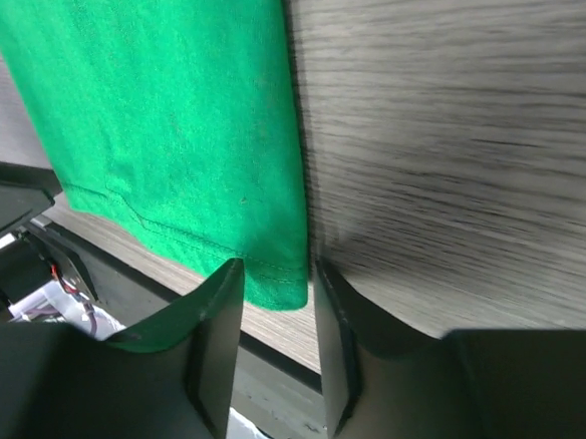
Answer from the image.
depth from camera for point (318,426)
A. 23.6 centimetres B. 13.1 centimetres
A.
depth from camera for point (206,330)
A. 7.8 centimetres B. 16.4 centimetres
A.
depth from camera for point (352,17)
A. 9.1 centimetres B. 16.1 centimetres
A.
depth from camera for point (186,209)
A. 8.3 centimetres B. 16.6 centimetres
B.
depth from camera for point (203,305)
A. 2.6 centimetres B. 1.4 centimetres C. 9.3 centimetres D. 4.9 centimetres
C.
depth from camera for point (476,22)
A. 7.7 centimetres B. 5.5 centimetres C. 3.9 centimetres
A.
